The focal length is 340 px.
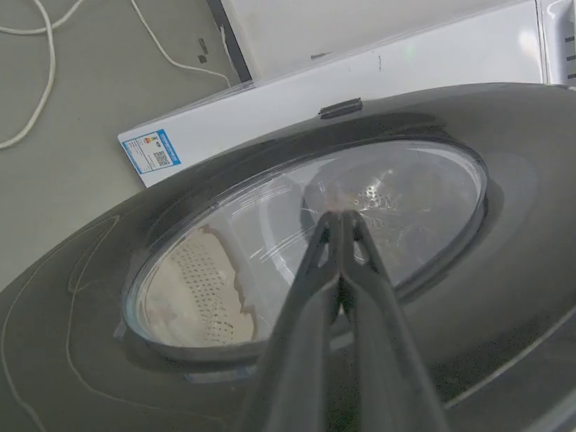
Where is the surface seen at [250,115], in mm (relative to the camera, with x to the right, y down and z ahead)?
(-60, -162, 566)

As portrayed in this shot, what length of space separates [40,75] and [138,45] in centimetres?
23.2

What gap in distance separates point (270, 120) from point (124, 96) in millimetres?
363

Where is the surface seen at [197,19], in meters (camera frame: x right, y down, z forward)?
(-0.243, -0.530, 0.943)

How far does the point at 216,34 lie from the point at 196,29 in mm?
78

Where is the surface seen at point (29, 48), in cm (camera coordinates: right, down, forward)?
(-42.2, -27.4, 60.1)

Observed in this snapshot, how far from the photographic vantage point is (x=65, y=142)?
63.5cm

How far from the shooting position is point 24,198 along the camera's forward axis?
576mm

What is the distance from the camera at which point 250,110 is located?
1.851 feet

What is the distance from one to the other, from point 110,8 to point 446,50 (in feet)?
2.24

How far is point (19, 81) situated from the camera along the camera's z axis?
58.5 cm

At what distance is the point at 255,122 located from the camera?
1.863 feet

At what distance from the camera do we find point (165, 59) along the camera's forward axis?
0.83 metres

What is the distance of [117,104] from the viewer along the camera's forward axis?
0.72 meters

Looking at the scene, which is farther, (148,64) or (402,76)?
(148,64)

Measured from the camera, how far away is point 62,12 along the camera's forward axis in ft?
2.13

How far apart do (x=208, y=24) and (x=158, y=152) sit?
51.0 centimetres

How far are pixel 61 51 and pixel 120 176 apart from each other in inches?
9.33

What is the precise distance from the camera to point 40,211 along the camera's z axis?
593 mm
